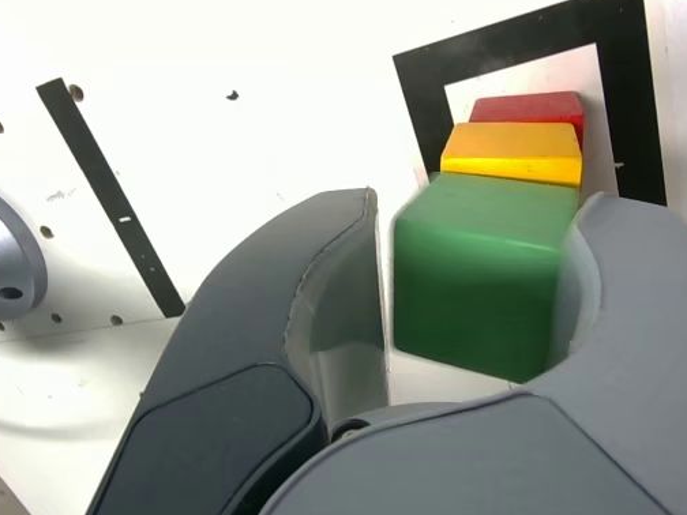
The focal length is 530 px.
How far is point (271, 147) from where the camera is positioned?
26.2 centimetres

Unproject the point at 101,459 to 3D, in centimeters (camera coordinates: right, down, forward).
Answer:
(-19.8, 16.6, 44.9)

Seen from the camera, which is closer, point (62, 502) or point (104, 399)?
point (104, 399)

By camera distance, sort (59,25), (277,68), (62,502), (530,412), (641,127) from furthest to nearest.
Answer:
1. (62,502)
2. (59,25)
3. (277,68)
4. (641,127)
5. (530,412)

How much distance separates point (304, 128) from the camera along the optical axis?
9.93 inches

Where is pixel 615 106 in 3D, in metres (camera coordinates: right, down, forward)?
(0.110, -0.061, 0.207)

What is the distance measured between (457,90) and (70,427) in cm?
40.2

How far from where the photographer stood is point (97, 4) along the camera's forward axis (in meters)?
0.25

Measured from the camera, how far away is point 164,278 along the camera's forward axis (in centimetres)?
32.7

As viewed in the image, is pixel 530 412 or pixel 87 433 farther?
pixel 87 433

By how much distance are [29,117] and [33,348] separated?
184 millimetres

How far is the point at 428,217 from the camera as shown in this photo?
123mm

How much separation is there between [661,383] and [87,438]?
46.7cm

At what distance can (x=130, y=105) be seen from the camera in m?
0.28

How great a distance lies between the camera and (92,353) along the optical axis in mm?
384

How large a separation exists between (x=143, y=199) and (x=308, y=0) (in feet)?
0.48

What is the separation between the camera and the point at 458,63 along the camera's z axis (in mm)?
217

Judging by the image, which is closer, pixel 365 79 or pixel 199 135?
pixel 365 79

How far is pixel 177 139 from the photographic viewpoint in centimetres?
27.6

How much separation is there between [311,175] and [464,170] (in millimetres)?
118

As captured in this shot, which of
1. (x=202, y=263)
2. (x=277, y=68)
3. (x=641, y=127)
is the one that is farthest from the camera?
(x=202, y=263)

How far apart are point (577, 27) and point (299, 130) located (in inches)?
5.02

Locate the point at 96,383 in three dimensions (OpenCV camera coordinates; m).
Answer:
(-0.181, 0.092, 0.400)
